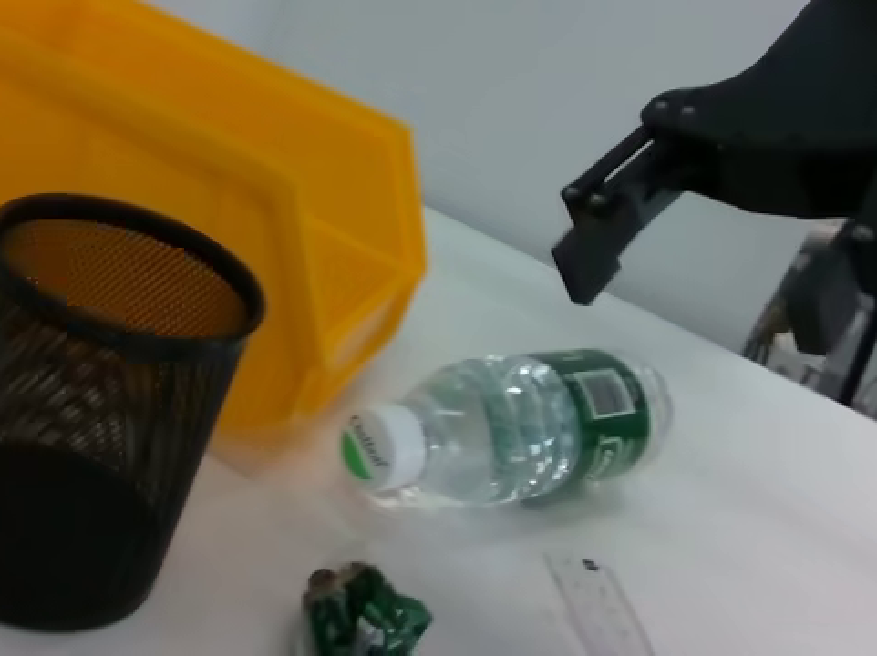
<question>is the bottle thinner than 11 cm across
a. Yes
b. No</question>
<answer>a.</answer>
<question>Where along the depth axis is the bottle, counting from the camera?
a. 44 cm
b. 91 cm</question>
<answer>a.</answer>
